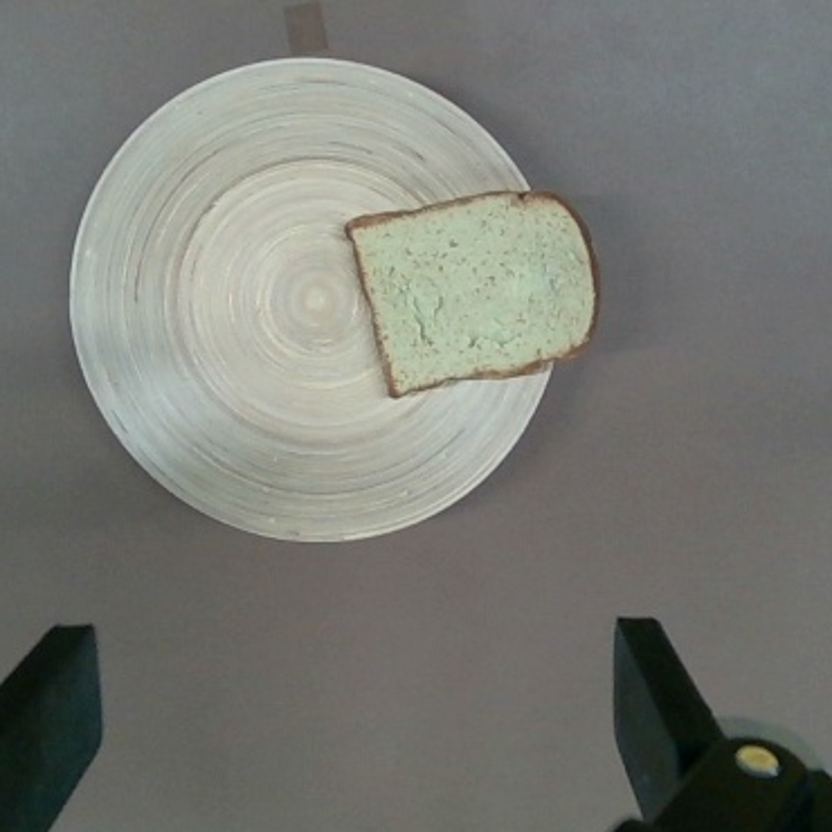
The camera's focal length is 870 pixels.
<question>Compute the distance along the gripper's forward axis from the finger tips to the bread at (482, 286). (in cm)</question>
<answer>approx. 36.2 cm</answer>
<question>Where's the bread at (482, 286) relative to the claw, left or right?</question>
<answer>right</answer>
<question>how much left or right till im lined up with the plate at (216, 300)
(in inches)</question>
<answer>left by 4.7 in</answer>
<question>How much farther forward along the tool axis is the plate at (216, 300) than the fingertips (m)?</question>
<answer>approx. 0.402 m</answer>
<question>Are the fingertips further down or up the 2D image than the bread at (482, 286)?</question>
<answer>down</answer>
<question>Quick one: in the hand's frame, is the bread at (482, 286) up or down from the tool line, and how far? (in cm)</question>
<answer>up by 4.4 cm</answer>
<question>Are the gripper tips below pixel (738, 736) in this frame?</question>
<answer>no</answer>
